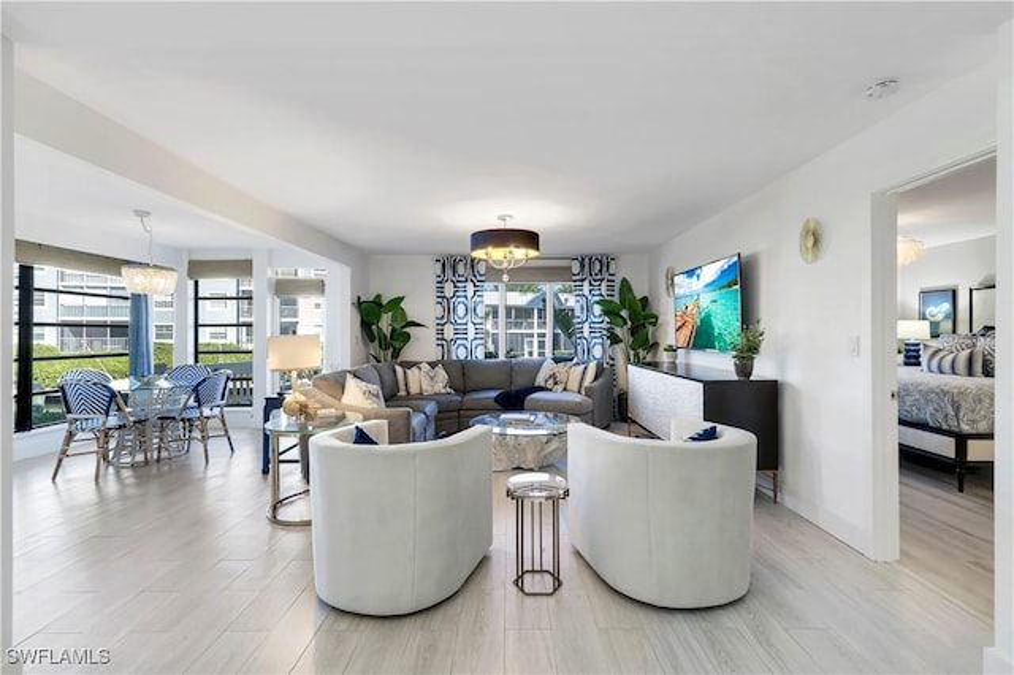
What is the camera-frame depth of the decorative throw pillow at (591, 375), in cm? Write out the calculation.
Edges: (593, 361), (584, 394)
Physical span parallel to the image plane ≈ 42.3 cm
Apparent span = √((593 − 584)² + (394 − 361)²) = 34 px
Focal length ≈ 510 px
Depth = focal length × physical span ÷ apparent span = 510 × 42.3 ÷ 34 = 634.5 cm
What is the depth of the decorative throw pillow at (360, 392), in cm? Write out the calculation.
Edges: (340, 399), (383, 399)
Physical span parallel to the image plane ≈ 38.6 cm
Apparent span = 383 − 340 = 43 px
Depth = focal length × physical span ÷ apparent span = 510 × 38.6 ÷ 43 = 457.8 cm
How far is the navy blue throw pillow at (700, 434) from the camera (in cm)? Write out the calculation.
Edges: (686, 439), (718, 431)
Physical span parallel to the image plane ≈ 15.3 cm
Apparent span = √((718 − 686)² + (439 − 431)²) = 33 px
Depth = focal length × physical span ÷ apparent span = 510 × 15.3 ÷ 33 = 236.5 cm
